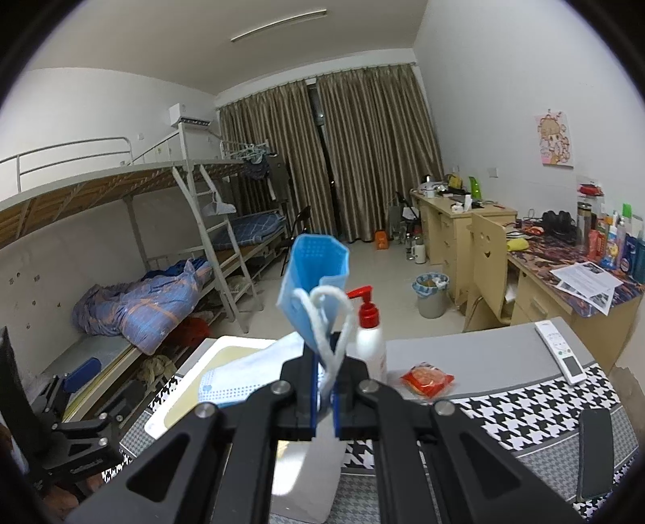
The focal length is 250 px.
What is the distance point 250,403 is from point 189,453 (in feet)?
0.090

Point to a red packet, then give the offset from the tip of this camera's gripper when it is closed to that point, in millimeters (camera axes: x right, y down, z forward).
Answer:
(427,379), offset (167, 131, 216)

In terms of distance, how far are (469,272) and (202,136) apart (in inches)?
155.94

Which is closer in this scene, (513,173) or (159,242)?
(513,173)

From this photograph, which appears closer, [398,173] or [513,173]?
[513,173]

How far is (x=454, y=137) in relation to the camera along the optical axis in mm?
2310

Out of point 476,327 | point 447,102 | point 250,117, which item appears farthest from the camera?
point 250,117

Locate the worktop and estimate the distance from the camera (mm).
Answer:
(464, 351), 406 mm

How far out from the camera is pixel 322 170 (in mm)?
3515

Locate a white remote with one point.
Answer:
[562,353]

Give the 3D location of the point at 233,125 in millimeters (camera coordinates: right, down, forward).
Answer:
(-1515, -2525, 3431)

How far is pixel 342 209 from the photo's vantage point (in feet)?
12.086

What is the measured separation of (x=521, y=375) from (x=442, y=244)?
6.429ft

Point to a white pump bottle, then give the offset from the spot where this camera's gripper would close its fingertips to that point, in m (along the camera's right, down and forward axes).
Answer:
(369, 343), offset (0.058, 0.050, 0.174)

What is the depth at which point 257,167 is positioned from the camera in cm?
271.4

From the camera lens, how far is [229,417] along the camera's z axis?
67 millimetres

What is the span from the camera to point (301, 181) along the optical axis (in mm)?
3625

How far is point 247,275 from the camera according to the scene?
2214 millimetres

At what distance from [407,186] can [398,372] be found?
137.65 inches

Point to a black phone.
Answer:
(597, 456)

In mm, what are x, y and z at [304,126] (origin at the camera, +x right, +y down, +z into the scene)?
(-272, -2250, 3272)

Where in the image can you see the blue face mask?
[319,278]

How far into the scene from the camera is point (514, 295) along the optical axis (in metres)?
0.805
